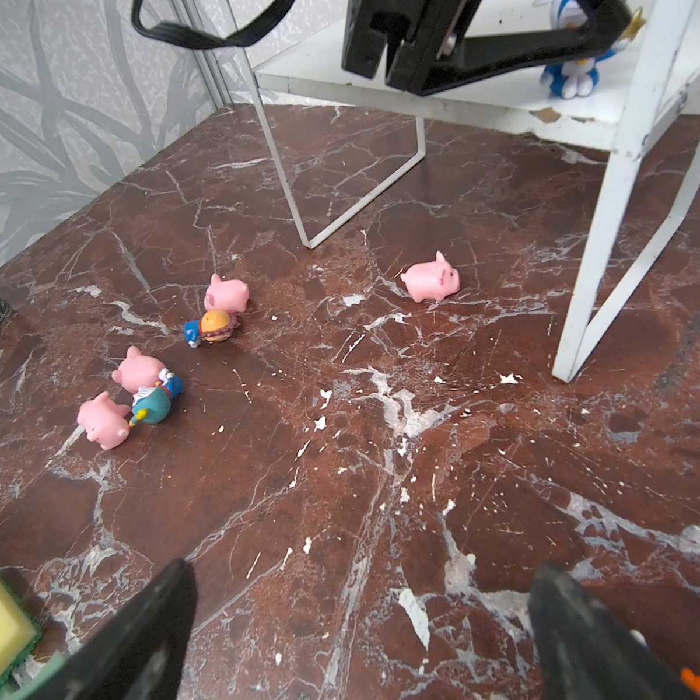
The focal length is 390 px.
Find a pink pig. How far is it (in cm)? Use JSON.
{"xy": [431, 280], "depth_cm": 33.6}
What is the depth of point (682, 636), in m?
0.19
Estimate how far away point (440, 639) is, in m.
0.21
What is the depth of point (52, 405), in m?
0.38
